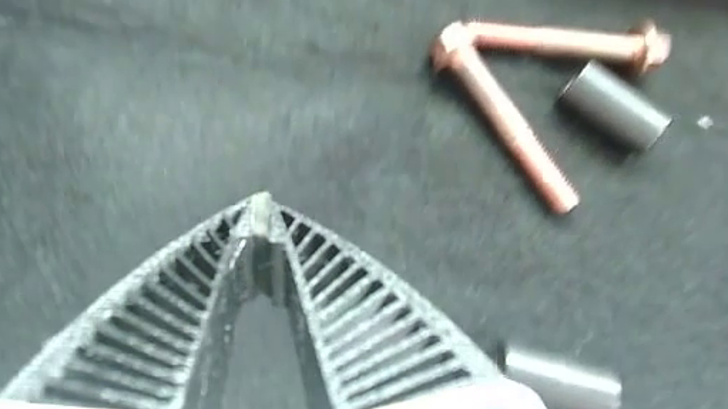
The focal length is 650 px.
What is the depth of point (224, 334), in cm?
10.4
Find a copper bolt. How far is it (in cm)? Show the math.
Location: (453, 52)
Edges: (441, 33), (560, 212)
Size in the image = sqrt((560 - 441)**2 + (212 - 33)**2) = 215 px
True size ~ 7.1 cm
Depth = focal length * true size / size in the image = 650 * 7.1 / 215 = 21.5 cm
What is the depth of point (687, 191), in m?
0.23
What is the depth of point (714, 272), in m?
0.21
